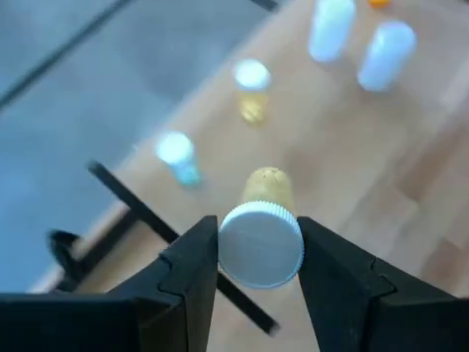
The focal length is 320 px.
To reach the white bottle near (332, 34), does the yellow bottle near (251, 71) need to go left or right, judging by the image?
right
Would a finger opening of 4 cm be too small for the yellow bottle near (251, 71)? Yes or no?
No
